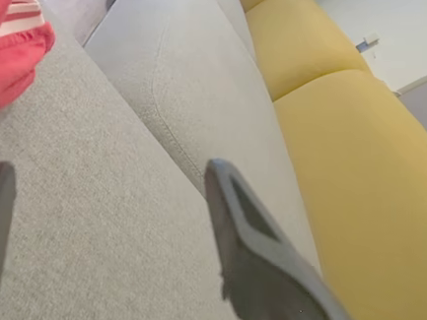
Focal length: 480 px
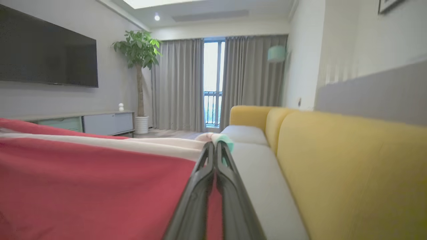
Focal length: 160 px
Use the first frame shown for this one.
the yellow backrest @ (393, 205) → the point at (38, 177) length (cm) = 99.1
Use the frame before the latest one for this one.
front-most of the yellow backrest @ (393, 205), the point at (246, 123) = point at (246, 123)
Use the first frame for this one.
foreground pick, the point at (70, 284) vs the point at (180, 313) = point at (70, 284)
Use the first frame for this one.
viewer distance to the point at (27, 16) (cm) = 21.9
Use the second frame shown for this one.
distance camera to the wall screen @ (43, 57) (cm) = 177.7
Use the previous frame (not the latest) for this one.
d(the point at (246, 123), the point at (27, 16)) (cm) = 73.7
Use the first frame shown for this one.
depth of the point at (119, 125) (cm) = 37.9
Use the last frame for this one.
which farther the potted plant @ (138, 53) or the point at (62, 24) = potted plant @ (138, 53)
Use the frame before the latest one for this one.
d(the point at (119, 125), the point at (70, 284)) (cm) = 17.3
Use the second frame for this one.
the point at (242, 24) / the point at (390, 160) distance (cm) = 374.9
